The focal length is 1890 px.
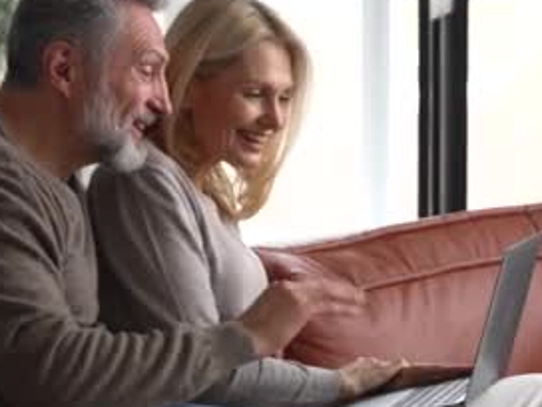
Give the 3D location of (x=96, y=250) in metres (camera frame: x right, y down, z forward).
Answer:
(-0.24, 0.06, 2.61)

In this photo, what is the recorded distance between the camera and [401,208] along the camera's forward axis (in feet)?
24.6

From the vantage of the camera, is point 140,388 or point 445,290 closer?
point 140,388

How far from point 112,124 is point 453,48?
361cm

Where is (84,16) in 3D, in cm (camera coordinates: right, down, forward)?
(-24, -24, 243)

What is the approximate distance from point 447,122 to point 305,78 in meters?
3.18

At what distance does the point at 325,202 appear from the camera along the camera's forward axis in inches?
306

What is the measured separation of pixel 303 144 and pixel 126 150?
528 centimetres

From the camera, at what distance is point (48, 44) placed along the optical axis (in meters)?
2.42

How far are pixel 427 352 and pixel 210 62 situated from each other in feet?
2.82

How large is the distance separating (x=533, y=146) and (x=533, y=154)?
28 mm

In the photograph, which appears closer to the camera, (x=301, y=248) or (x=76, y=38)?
(x=76, y=38)

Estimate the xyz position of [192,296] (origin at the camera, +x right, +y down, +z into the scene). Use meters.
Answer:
(-0.11, 0.13, 2.58)

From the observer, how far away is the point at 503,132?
6.53 metres

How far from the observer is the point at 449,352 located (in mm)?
3447

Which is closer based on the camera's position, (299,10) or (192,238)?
(192,238)

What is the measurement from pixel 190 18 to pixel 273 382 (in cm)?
55

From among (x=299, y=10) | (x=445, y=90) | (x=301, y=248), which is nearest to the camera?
(x=301, y=248)

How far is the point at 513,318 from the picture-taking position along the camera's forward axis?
9.38ft

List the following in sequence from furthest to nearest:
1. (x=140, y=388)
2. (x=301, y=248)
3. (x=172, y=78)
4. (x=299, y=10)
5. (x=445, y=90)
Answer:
(x=299, y=10) > (x=445, y=90) > (x=301, y=248) > (x=172, y=78) > (x=140, y=388)

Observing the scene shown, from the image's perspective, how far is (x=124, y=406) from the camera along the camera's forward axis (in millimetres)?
2309

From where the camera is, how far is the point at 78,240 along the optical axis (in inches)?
96.5

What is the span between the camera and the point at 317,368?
9.49 ft
